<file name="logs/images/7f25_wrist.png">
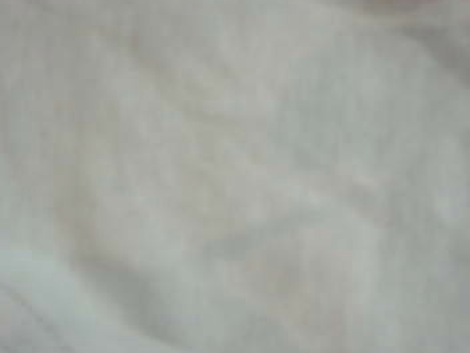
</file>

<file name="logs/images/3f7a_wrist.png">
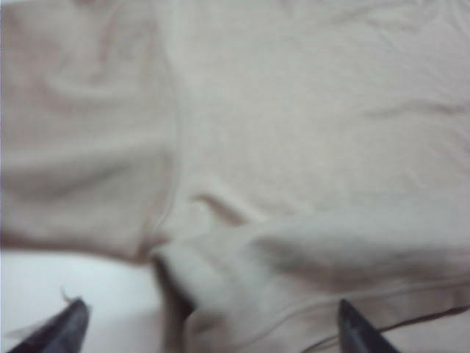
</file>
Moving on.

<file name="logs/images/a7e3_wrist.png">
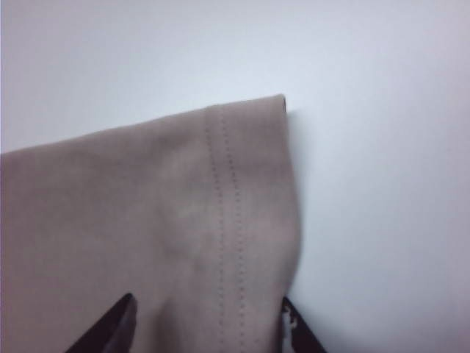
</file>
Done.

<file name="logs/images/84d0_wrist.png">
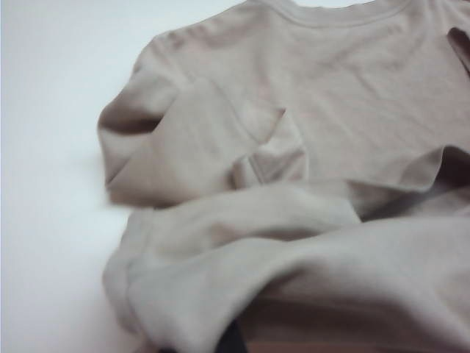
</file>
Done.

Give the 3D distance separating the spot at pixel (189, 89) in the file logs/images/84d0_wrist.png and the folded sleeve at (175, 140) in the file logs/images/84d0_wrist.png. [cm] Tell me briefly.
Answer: Close to 3.9cm.
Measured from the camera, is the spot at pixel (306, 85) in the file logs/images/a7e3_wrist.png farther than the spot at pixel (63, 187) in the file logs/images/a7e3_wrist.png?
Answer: No.
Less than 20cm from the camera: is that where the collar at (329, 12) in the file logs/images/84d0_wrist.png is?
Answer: No.
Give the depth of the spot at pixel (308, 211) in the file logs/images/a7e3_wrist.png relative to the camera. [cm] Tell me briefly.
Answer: Maybe 10.5cm.
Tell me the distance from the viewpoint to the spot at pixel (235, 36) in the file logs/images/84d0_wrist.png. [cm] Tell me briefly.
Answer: It's roughly 30.0cm from the lens.
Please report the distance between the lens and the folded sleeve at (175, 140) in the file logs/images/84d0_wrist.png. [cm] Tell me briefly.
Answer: Somewhere near 22.9cm.
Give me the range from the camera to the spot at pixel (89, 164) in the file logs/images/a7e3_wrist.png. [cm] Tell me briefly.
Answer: About 12.8cm.
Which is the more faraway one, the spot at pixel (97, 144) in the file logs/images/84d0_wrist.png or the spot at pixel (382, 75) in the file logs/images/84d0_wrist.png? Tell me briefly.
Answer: It's the spot at pixel (382, 75) in the file logs/images/84d0_wrist.png.
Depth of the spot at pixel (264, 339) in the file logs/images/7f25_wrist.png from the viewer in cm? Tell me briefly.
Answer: The depth is 11.9cm.
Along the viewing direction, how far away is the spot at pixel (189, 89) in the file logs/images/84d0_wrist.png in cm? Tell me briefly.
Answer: Somewhere near 23.9cm.
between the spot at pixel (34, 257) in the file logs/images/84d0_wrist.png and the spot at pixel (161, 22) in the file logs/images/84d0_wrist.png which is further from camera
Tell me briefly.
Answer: The spot at pixel (161, 22) in the file logs/images/84d0_wrist.png sits farther back.
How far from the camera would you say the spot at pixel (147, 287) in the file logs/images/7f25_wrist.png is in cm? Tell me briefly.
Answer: It's about 11.5cm away.
